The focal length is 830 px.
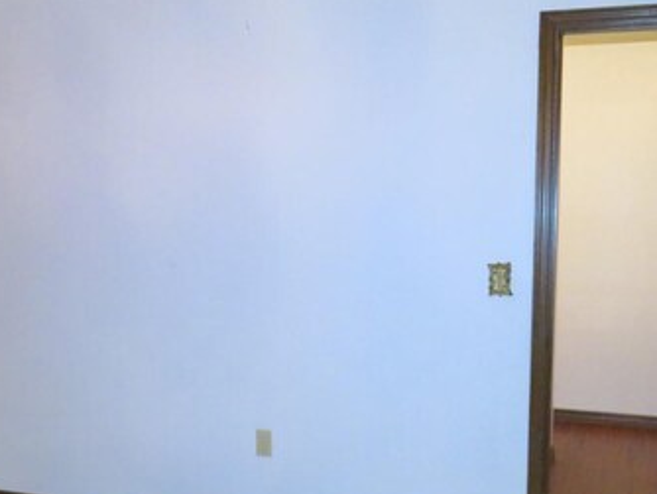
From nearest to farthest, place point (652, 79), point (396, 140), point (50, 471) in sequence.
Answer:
point (396, 140), point (50, 471), point (652, 79)

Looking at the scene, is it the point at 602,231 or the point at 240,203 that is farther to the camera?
the point at 602,231

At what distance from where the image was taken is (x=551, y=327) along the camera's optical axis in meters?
3.05

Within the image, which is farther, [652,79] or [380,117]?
[652,79]

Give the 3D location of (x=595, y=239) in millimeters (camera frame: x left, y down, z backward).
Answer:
(-1699, -43, -5416)

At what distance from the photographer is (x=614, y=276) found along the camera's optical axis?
5363 mm

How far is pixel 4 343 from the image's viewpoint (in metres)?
3.76

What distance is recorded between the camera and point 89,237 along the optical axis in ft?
11.8

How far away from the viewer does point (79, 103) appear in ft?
11.7

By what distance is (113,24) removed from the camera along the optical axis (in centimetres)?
349

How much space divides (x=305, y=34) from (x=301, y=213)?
683 millimetres

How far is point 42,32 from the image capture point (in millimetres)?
3597

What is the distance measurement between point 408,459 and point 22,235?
197 centimetres

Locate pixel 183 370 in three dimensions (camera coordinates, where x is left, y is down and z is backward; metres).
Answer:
(0.62, 0.53, -3.49)

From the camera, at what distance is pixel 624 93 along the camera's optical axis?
5299mm

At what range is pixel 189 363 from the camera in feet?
11.4

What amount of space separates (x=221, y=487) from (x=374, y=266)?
1.16 meters

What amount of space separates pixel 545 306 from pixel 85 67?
2.12 metres

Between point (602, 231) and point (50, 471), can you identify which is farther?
point (602, 231)

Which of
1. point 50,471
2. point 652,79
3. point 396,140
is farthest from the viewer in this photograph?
point 652,79

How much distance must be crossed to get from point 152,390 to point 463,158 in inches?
64.2

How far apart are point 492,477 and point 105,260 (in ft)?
6.04

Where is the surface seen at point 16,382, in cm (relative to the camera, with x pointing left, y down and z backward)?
(145, 63, -376)
